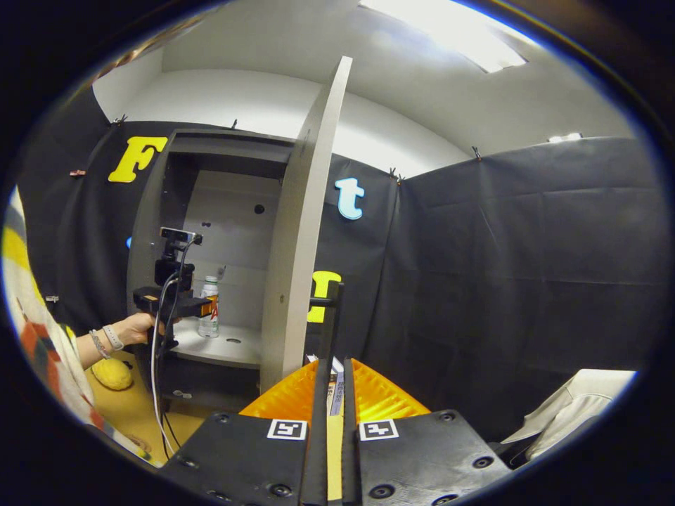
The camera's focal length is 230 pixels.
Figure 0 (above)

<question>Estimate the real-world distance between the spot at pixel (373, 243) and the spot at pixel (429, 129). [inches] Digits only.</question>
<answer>73.3</answer>
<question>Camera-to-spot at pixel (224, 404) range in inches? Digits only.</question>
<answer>17.2</answer>
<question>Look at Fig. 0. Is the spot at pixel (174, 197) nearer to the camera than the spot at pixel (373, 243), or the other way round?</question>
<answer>spot at pixel (174, 197)</answer>
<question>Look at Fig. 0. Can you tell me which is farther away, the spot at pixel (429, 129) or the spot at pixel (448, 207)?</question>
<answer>spot at pixel (429, 129)</answer>
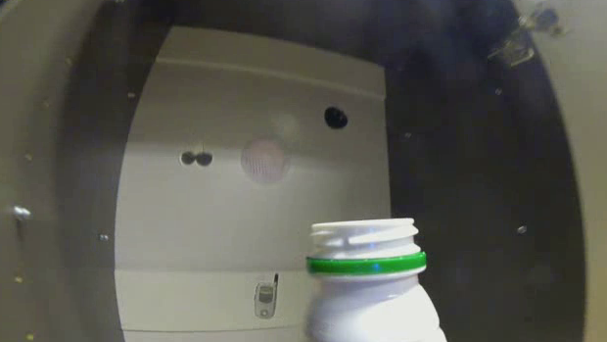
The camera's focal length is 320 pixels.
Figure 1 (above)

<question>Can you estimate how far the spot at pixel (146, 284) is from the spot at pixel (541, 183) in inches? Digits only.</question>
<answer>16.8</answer>
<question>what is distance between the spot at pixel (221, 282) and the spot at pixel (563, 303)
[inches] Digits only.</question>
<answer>13.9</answer>
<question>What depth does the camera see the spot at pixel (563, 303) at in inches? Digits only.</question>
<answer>6.5</answer>
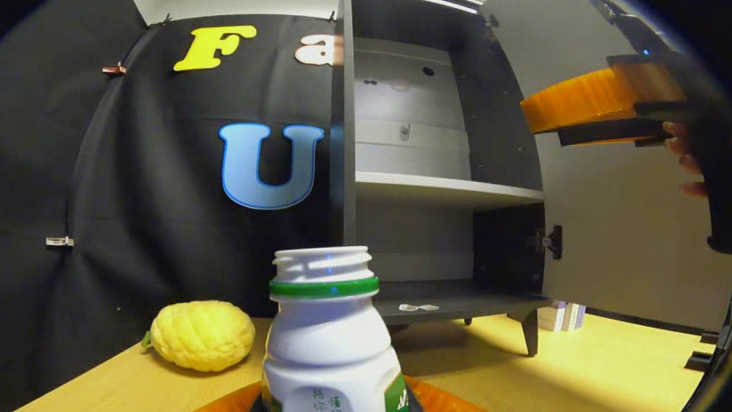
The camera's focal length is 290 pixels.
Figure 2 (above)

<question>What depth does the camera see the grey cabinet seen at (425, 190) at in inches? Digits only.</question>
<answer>16.9</answer>
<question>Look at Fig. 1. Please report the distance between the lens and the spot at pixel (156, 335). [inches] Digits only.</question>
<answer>11.5</answer>
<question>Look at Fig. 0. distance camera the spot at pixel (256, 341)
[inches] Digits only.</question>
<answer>23.2</answer>
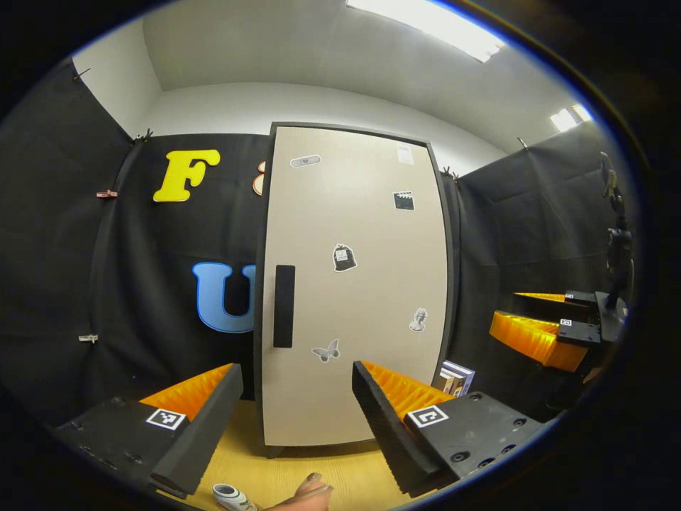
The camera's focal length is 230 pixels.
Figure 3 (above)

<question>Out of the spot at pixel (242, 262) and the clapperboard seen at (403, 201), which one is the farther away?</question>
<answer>spot at pixel (242, 262)</answer>
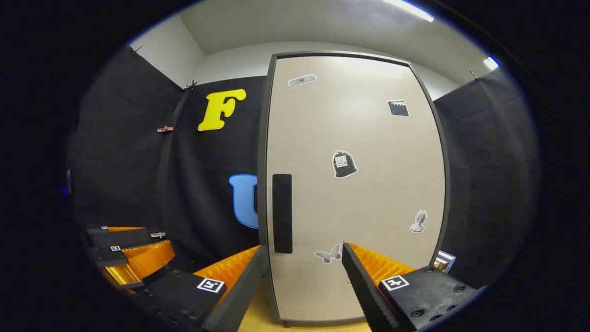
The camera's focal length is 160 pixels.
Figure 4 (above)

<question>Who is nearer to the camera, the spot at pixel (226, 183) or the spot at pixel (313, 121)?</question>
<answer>spot at pixel (313, 121)</answer>
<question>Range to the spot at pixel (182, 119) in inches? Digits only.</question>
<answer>27.6</answer>
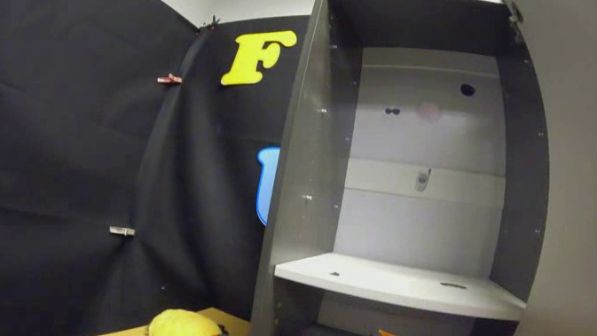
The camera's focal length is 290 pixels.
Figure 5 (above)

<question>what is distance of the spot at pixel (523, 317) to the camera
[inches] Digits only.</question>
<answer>8.1</answer>
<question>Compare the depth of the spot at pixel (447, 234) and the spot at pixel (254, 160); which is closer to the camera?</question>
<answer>spot at pixel (447, 234)</answer>
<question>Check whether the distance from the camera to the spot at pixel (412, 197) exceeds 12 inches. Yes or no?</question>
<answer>Yes</answer>
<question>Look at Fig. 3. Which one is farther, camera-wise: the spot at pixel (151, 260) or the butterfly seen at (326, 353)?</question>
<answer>spot at pixel (151, 260)</answer>
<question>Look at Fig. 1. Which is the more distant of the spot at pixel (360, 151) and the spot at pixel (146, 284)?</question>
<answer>spot at pixel (360, 151)</answer>
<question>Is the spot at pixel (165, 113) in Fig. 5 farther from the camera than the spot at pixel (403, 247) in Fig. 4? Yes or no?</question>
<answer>Yes</answer>
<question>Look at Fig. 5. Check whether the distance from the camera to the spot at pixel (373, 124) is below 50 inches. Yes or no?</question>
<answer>Yes</answer>
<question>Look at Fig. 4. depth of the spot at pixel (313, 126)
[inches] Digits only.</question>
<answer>9.1</answer>
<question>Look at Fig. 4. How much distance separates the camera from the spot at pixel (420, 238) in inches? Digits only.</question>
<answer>6.9</answer>
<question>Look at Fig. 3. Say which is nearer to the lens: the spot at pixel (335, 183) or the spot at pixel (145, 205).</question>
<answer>spot at pixel (335, 183)</answer>
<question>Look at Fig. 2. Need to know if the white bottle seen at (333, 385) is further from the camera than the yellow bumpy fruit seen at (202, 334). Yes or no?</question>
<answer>No</answer>
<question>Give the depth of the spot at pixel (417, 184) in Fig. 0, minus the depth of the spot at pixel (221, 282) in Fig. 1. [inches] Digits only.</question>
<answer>33.2</answer>
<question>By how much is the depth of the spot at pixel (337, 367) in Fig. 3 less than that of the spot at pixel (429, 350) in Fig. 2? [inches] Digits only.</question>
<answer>4.0</answer>
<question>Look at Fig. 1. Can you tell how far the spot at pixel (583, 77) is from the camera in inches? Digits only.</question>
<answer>7.0</answer>
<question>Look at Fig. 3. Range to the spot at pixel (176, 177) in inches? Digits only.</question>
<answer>29.9</answer>
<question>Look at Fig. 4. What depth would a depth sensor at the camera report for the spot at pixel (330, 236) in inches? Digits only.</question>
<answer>7.9</answer>
